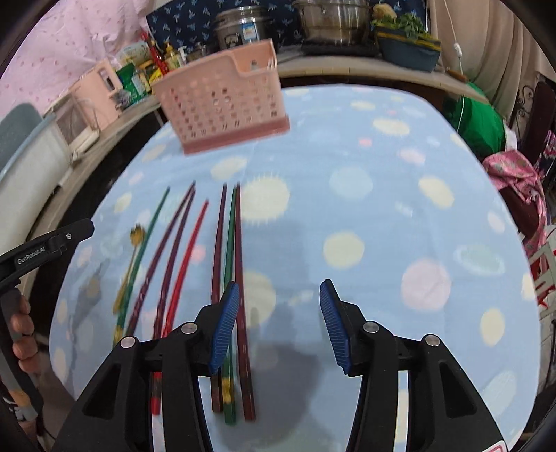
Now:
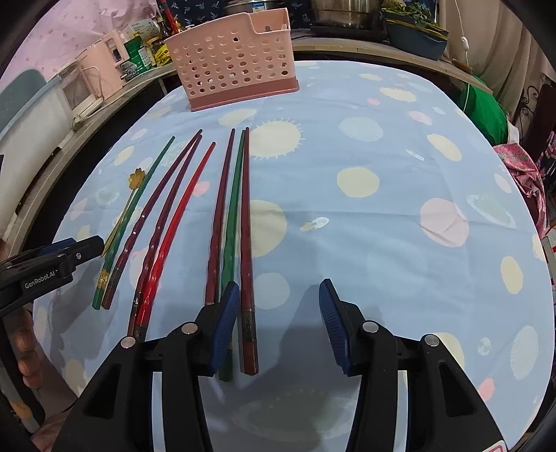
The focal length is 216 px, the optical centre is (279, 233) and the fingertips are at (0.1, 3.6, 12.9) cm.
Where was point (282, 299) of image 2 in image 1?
[273, 363]
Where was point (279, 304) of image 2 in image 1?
[270, 367]
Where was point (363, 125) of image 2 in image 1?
[353, 177]
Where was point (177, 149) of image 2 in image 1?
[173, 204]
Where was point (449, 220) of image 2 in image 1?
[431, 283]
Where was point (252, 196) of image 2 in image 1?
[245, 267]
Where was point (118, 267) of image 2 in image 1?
[130, 328]
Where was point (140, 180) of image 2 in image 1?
[141, 238]
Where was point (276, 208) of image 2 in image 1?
[266, 279]
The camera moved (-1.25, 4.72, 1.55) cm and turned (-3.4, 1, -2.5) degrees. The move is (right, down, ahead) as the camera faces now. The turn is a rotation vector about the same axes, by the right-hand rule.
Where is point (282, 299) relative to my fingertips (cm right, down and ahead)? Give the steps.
In image 1: (273, 363)
Lens distortion: too large to triangulate
Estimated depth ~ 12.6 cm
Right of the camera ~ 0.2 cm
Down from the camera ~ 4.0 cm
Offset = (right, down, depth) - fingertips = (0.2, 4.0, 12.6) - (0.1, 3.6, 12.9) = (0.1, 0.4, -0.3) cm
Between the fingers? yes
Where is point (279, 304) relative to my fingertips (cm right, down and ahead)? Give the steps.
In image 1: (270, 367)
Lens distortion: too large to triangulate
Estimated depth ~ 12.5 cm
Right of the camera ~ 0.0 cm
Down from the camera ~ 4.3 cm
Offset = (right, down, depth) - fingertips = (0.0, 4.3, 12.5) - (0.1, 3.6, 12.9) = (-0.1, 0.7, -0.4) cm
Between the fingers? yes
